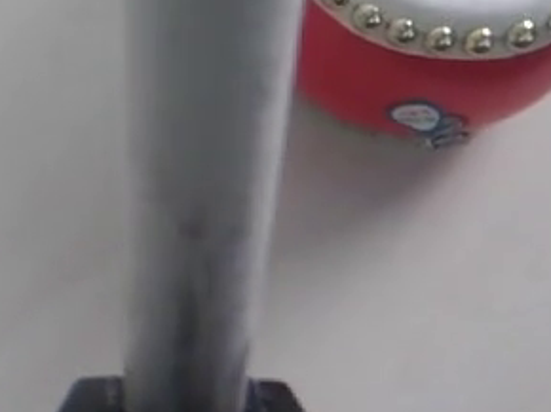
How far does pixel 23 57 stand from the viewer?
1.286 ft

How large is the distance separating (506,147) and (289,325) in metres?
0.116

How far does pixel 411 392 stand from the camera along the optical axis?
1.218 feet

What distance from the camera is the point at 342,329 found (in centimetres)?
37.5

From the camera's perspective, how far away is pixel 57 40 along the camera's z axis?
395 mm

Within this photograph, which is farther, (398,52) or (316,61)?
(316,61)

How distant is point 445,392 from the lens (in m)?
0.372

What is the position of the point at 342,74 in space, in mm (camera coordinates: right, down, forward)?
(23, -45, 326)

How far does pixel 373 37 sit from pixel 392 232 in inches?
4.25

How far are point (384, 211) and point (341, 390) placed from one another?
0.074 m

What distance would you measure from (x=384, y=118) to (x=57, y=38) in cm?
14.9

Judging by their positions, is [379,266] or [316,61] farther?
[379,266]

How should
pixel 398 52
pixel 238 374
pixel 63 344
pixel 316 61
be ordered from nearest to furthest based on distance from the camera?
pixel 238 374 → pixel 398 52 → pixel 316 61 → pixel 63 344

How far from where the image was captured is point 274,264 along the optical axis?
1.242 feet

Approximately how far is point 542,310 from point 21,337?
20.6cm

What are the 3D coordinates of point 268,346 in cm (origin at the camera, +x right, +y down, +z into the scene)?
(-0.3, 5.6, 37.1)

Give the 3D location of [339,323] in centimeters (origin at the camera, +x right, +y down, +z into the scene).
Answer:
(2.5, 4.7, 37.5)

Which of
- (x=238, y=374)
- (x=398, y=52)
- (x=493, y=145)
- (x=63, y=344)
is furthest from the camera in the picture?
(x=493, y=145)

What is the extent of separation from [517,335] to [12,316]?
200 millimetres

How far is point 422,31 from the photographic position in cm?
29.6

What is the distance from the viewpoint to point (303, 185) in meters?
0.387

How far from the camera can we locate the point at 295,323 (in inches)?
14.73
